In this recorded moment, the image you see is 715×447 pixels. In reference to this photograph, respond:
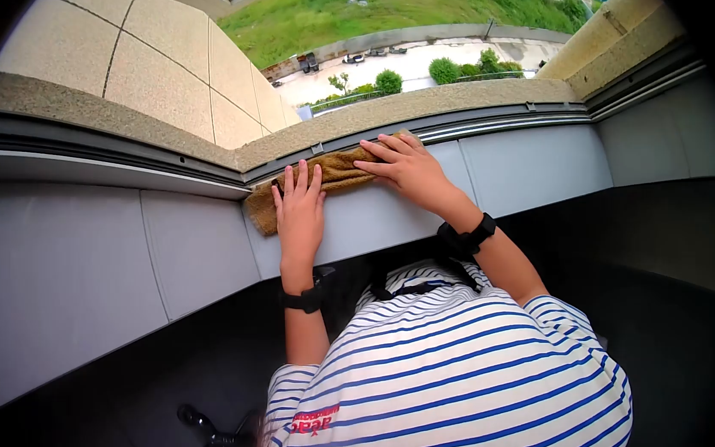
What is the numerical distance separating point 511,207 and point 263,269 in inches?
19.14

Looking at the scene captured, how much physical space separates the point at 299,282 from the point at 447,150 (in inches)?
13.27

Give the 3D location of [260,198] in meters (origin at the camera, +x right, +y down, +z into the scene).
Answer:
(-0.174, -0.047, 0.452)

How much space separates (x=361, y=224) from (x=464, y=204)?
178 millimetres

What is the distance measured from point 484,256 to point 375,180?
0.206 m

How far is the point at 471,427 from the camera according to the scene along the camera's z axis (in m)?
0.127

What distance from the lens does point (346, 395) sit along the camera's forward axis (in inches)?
7.64

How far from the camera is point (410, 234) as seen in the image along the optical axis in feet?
1.461

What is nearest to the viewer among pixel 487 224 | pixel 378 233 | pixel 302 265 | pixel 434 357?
pixel 434 357

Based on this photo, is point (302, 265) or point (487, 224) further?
point (302, 265)

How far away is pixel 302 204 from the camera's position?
403mm

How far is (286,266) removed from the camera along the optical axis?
1.238 feet

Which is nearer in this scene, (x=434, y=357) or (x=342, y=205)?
(x=434, y=357)

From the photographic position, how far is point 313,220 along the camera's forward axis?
1.310 feet

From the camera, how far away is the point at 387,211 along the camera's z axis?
0.447m

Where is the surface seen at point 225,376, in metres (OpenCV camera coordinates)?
(-0.432, 0.487, 0.669)

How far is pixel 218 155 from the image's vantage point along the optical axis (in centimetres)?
48.0

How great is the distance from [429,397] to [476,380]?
3.9cm

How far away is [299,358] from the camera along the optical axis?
1.199ft

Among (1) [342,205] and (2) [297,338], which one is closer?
(2) [297,338]

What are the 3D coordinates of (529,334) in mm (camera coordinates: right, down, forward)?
(159, 96, 188)

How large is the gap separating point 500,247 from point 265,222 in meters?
0.387

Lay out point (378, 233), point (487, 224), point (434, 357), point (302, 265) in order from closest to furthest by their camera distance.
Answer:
1. point (434, 357)
2. point (487, 224)
3. point (302, 265)
4. point (378, 233)
